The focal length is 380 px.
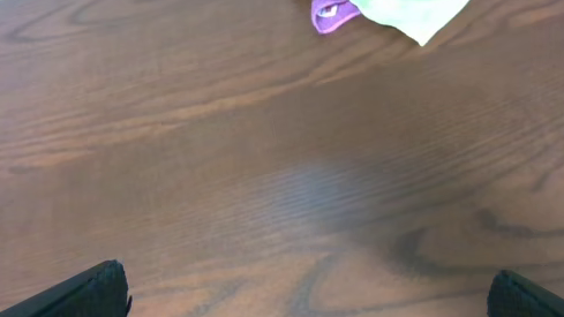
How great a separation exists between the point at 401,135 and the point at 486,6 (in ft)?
0.66

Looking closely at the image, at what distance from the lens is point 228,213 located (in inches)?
13.75

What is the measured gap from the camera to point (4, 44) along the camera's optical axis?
1.791ft

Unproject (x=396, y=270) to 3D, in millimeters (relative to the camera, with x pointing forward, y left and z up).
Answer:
(296, -92, -90)

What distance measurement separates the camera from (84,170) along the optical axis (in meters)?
0.41

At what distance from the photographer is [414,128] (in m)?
0.35

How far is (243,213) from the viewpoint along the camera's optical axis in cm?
34.6

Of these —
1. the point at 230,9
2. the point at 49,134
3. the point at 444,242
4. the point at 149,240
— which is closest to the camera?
the point at 444,242

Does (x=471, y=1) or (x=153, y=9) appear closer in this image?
(x=471, y=1)

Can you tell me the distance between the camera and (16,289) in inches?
13.99

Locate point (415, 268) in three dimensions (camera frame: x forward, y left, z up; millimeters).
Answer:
(293, -108, -88)

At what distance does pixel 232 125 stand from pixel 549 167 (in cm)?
30.1

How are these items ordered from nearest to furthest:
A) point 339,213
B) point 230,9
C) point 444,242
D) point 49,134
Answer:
point 444,242 < point 339,213 < point 49,134 < point 230,9

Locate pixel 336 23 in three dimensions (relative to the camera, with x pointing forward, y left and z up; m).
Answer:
(0.428, -0.063, 0.156)

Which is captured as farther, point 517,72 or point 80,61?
point 80,61

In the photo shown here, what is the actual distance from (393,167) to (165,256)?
0.727 feet

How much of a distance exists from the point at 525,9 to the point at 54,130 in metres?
0.55

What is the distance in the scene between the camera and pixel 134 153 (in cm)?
40.5

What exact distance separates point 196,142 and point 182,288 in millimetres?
147

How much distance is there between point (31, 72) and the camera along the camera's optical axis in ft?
1.66

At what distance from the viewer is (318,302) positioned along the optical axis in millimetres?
296

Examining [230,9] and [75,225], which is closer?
[75,225]

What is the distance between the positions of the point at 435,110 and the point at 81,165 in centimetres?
37.2
